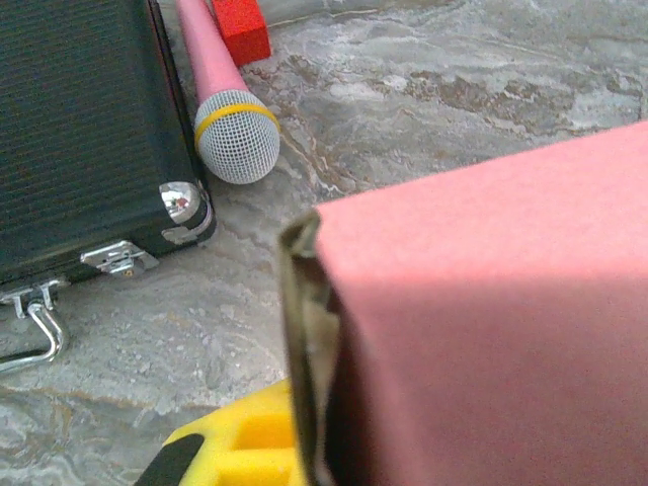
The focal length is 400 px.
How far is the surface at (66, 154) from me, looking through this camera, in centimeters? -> Around 19.8cm.
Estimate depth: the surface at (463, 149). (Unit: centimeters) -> Around 27.3cm.
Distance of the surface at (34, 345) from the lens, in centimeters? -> Around 23.4cm.
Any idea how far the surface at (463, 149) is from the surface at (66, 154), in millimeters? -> Around 238mm.
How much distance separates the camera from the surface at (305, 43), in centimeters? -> Around 30.1cm.
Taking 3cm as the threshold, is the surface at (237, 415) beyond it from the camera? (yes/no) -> Yes.
